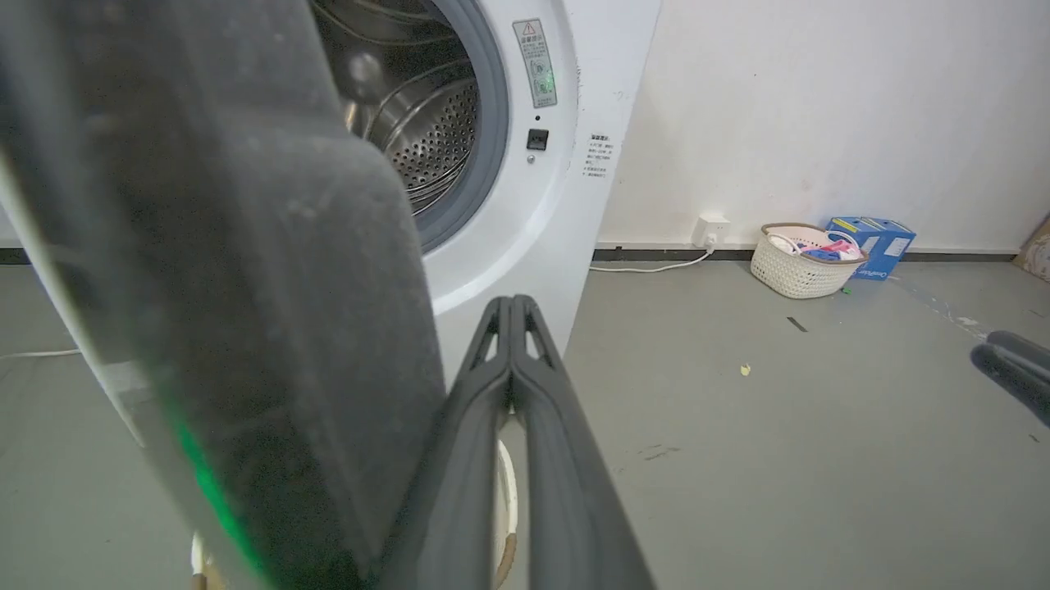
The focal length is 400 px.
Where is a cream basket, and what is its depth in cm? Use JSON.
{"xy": [808, 270], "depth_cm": 111.3}
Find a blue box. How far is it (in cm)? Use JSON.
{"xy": [873, 237], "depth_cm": 121.9}
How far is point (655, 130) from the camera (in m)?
1.010
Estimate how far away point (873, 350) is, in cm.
99.8
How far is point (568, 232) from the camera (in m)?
0.487
